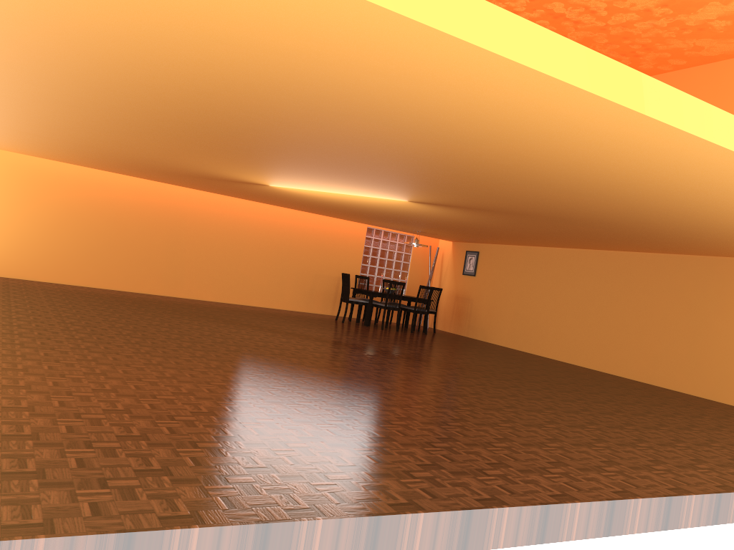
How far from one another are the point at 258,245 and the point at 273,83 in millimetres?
7691

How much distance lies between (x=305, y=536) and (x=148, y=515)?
1.66 feet

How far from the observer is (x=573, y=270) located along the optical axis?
9591 mm

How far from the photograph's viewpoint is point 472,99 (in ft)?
9.65

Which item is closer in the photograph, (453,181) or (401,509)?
(401,509)

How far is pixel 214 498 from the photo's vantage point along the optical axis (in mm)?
2166

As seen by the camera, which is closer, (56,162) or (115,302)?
(115,302)

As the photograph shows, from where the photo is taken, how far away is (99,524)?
1.84 meters

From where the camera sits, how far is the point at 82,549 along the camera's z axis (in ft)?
5.77

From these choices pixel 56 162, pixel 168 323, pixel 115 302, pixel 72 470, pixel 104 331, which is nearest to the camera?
pixel 72 470

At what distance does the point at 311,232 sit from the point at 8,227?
4653 millimetres

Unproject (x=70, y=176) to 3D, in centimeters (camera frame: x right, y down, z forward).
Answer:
(-431, -143, 925)

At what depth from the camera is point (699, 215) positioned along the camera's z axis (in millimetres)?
5080

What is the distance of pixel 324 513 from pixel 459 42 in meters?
1.73

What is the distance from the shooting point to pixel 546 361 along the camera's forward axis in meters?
9.19

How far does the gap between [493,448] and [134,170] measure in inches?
258

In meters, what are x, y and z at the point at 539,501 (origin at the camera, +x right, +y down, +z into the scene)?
(0.73, 0.96, 2.69)

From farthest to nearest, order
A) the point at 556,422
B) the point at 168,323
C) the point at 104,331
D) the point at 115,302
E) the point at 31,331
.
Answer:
the point at 115,302 > the point at 168,323 > the point at 104,331 > the point at 31,331 > the point at 556,422

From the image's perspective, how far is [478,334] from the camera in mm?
11241

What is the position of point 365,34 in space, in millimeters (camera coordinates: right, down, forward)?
(-7, -892, 2350)

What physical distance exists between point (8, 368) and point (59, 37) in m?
1.83

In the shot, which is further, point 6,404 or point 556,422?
point 556,422

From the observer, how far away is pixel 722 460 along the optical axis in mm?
4123
